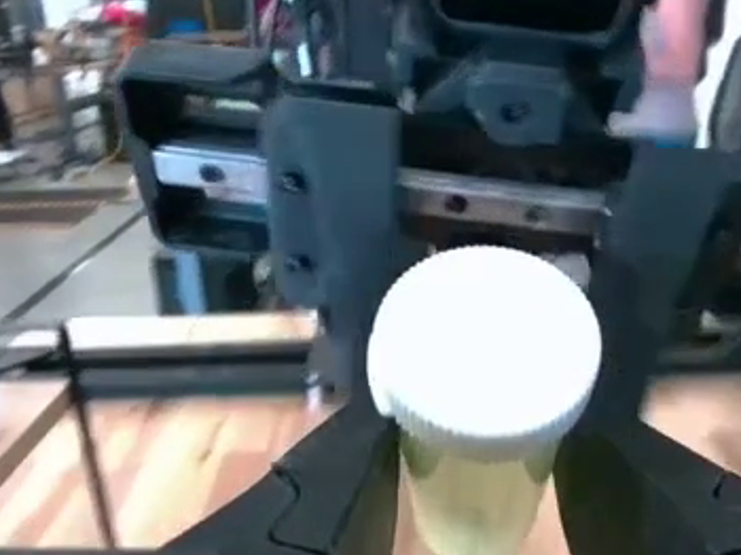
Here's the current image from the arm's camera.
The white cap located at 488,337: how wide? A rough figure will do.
3cm.
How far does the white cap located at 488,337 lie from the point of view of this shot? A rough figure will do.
9cm.
